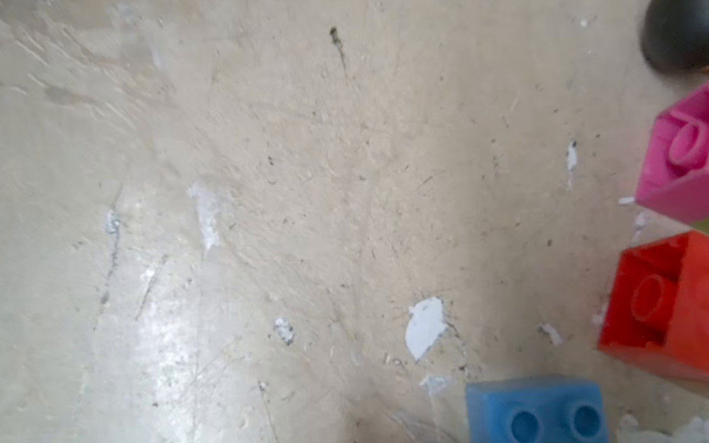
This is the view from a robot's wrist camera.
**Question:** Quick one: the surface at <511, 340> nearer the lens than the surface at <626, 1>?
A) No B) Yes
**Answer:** B)

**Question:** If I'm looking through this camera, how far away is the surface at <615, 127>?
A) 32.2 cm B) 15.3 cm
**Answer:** B)

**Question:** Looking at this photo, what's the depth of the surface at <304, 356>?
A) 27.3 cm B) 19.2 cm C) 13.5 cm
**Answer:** C)

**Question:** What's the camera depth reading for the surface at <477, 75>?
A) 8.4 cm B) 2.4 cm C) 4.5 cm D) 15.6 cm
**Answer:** D)

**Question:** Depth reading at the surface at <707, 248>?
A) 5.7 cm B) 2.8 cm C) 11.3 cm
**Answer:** C)

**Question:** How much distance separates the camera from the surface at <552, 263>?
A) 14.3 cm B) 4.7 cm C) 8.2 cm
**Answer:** A)

